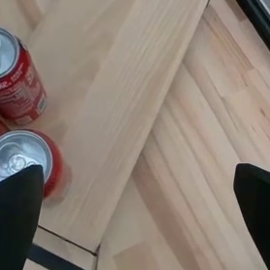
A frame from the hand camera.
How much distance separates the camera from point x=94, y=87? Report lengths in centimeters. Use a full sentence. Point x=94, y=87 appears at a camera distance of 40.2 cm.
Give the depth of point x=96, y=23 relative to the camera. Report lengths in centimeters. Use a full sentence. Relative to the camera, point x=96, y=23 sits at a depth of 42.6 cm.
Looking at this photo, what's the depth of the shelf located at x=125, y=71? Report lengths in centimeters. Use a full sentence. In camera coordinates, the shelf located at x=125, y=71 has a depth of 41.2 cm.
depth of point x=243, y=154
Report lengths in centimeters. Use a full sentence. Point x=243, y=154 is at a depth of 44.6 cm.
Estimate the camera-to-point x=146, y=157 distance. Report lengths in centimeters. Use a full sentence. In this image, the depth of point x=146, y=157 is roughly 43.0 cm.
